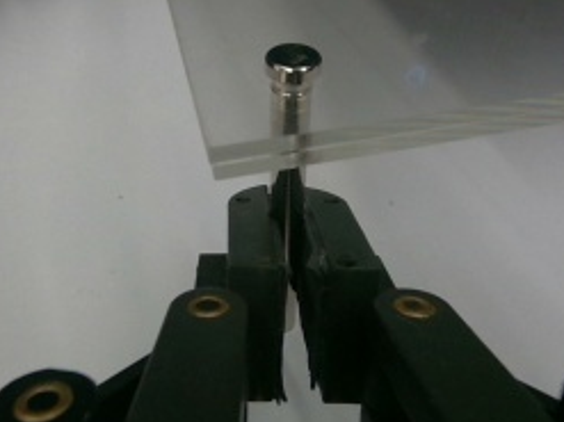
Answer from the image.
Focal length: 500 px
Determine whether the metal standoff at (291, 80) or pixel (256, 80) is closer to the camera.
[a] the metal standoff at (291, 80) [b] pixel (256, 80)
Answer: [a]
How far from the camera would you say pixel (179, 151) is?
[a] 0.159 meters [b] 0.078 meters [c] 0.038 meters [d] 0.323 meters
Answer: [a]
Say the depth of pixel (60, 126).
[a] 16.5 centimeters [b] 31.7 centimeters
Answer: [a]
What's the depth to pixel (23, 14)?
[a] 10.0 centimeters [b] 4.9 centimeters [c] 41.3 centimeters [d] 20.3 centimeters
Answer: [d]
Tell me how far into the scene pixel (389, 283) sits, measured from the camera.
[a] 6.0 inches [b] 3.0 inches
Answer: [b]
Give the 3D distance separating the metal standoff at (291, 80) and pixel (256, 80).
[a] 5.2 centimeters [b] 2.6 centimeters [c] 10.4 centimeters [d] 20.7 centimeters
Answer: [c]
